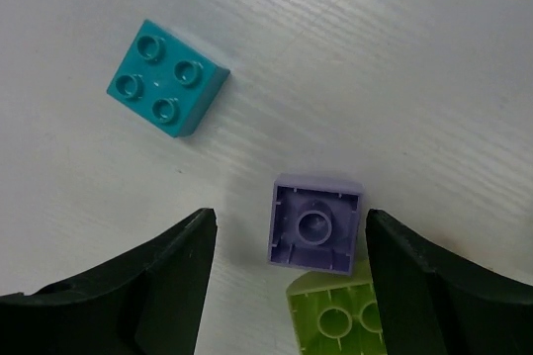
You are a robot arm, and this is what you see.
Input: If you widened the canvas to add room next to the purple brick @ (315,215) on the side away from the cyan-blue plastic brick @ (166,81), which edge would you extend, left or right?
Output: right
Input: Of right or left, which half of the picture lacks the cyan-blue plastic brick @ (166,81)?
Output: right
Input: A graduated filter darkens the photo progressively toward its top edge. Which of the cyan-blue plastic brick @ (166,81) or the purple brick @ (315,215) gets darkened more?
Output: the cyan-blue plastic brick
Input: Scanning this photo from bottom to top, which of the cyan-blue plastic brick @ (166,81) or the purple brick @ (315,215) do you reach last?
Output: the cyan-blue plastic brick
